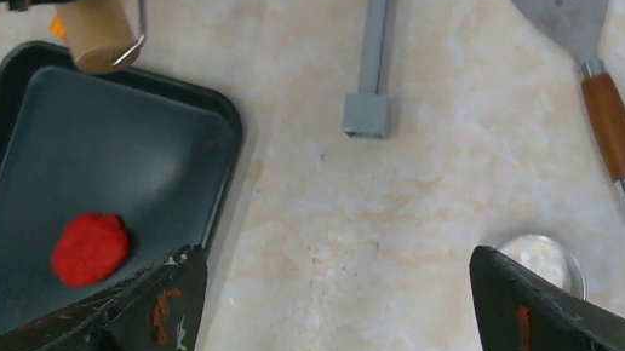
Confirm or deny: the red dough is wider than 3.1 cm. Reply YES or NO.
YES

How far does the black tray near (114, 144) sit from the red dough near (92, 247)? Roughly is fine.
Somewhere around 9 cm.

